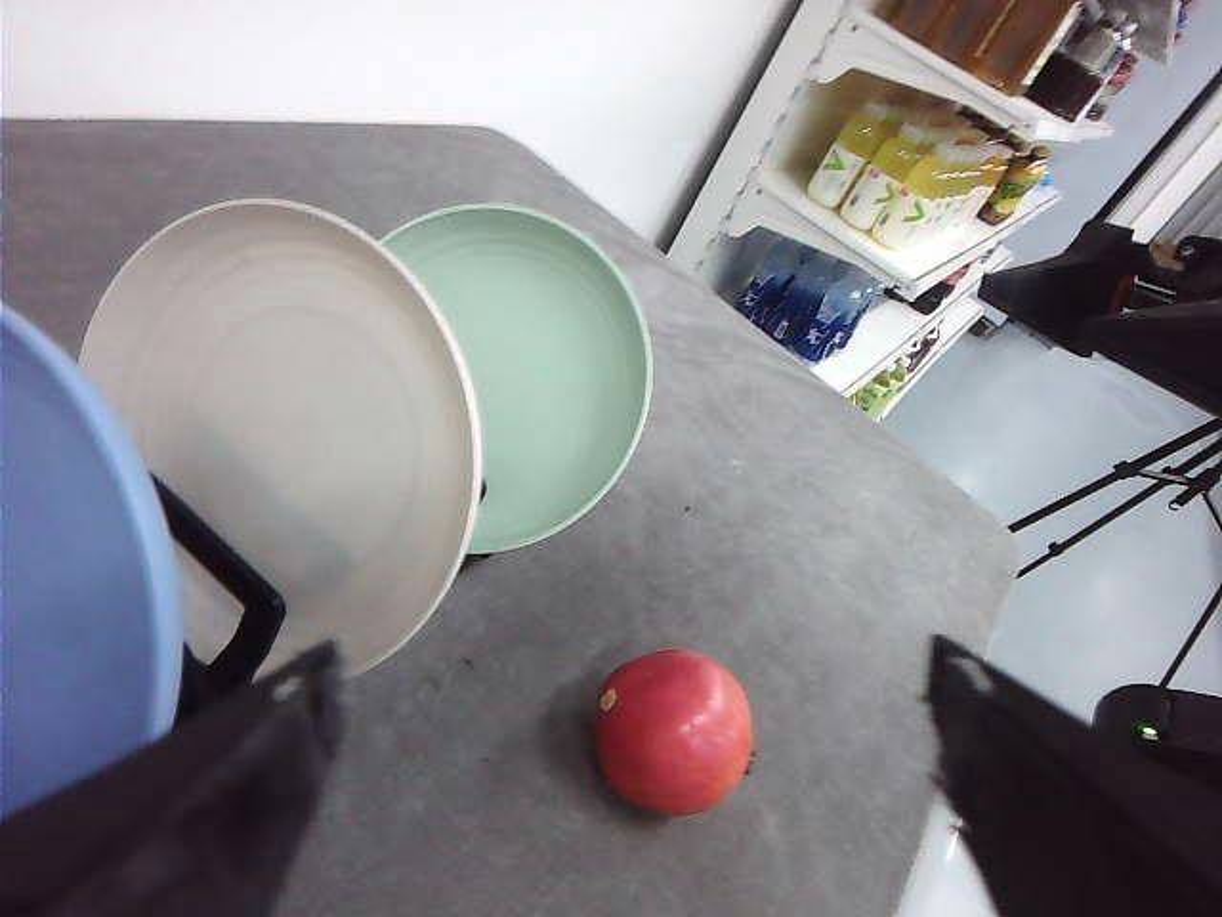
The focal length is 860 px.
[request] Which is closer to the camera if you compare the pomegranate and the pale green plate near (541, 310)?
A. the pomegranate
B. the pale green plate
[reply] A.
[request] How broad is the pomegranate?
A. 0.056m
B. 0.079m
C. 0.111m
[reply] B.
